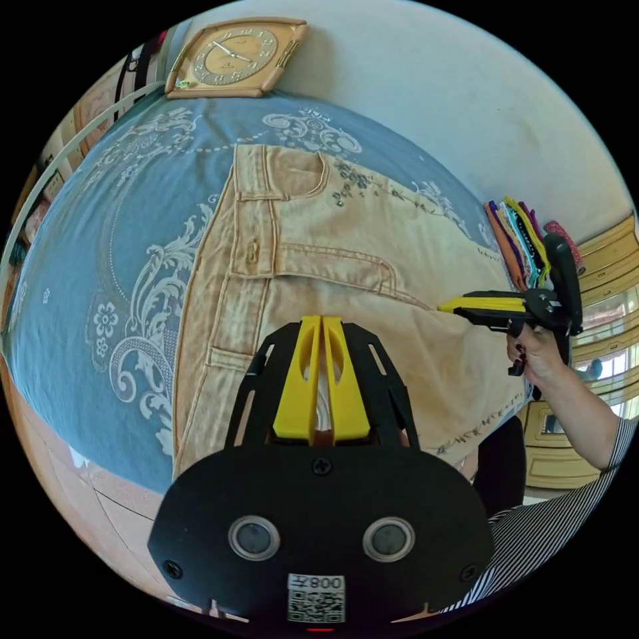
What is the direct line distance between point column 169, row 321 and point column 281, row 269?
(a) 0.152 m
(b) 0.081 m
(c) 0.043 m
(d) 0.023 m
a

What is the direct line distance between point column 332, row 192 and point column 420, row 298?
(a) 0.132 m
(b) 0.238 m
b

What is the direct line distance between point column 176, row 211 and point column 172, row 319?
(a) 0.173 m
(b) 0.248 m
a

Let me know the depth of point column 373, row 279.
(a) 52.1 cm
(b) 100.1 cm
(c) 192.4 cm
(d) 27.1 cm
d

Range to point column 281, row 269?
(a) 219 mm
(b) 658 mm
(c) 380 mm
a

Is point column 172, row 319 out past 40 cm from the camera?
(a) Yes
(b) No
b

